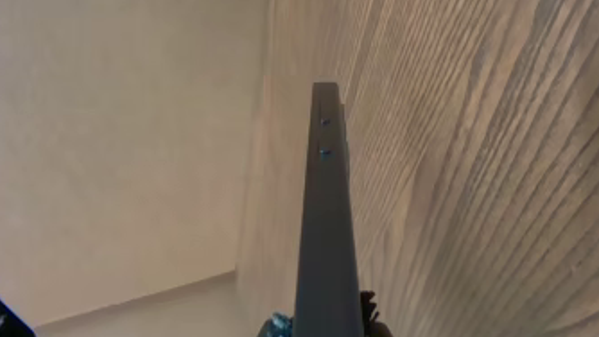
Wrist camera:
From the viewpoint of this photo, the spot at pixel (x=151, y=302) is 1.02 m away.
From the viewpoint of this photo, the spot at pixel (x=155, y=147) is 0.68 m away.
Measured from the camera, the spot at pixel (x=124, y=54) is 0.55 m away.
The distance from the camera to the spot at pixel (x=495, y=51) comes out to 0.27 m.
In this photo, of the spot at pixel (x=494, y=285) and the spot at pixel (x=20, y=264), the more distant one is the spot at pixel (x=20, y=264).
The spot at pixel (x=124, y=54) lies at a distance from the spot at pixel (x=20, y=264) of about 0.36 m.
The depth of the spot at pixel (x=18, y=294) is 0.82 m.
